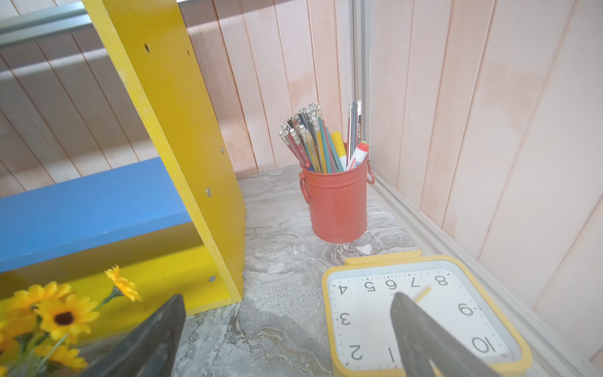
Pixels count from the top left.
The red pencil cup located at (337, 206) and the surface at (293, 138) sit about 10.9 cm from each other.
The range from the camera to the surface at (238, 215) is 35.6 cm.
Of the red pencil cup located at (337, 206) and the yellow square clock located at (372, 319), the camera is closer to the yellow square clock.
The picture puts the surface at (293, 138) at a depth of 25.3 cm.
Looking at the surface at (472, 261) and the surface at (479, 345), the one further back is the surface at (472, 261).
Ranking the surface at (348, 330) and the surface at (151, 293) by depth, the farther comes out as the surface at (151, 293).
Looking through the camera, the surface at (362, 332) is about 19.7 cm away.
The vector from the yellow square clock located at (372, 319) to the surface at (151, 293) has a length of 30.0 cm.
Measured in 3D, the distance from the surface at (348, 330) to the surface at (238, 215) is 22.7 cm.
